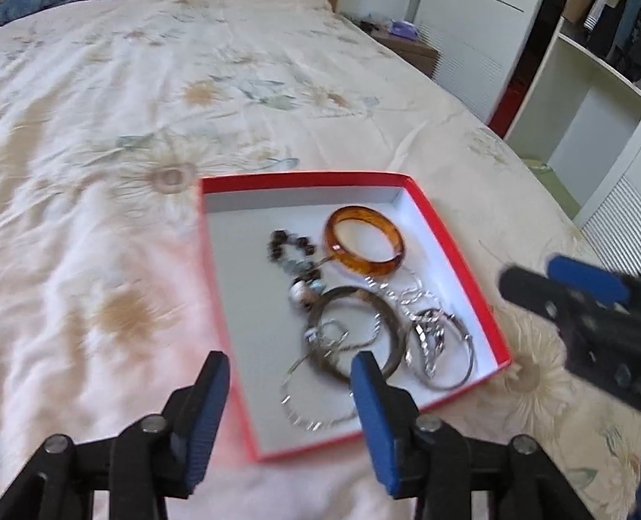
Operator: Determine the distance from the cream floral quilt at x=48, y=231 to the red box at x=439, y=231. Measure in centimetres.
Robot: 36.5 cm
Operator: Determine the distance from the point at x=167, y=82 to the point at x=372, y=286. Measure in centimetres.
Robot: 43.9 cm
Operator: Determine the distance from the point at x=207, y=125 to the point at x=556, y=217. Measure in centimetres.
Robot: 48.4 cm
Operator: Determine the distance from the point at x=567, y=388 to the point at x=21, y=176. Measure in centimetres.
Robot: 61.9 cm
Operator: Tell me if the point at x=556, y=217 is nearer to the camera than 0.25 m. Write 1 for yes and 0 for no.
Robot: 0
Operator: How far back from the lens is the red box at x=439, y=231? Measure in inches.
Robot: 11.7 in
